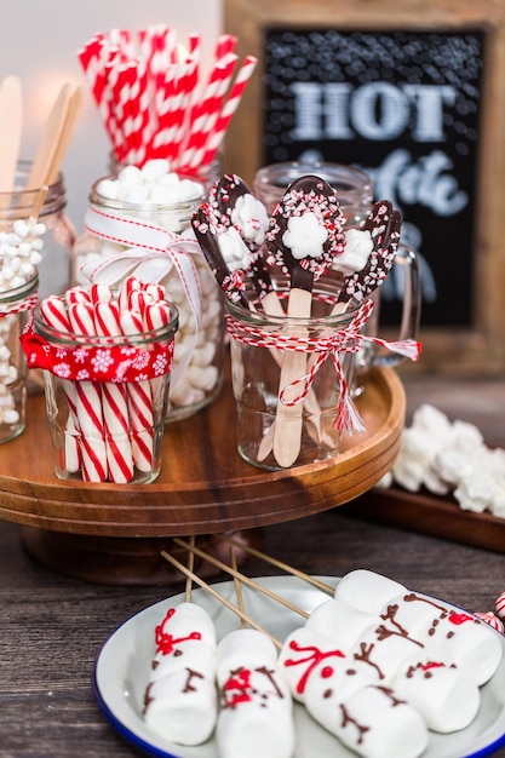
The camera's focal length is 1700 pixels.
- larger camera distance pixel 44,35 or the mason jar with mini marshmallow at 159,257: pixel 44,35
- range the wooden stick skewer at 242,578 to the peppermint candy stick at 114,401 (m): 0.117
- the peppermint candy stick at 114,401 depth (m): 0.895
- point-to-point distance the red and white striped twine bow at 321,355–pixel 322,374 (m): 0.028
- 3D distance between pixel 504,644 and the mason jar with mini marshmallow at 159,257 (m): 0.284
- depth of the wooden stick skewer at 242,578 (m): 0.906
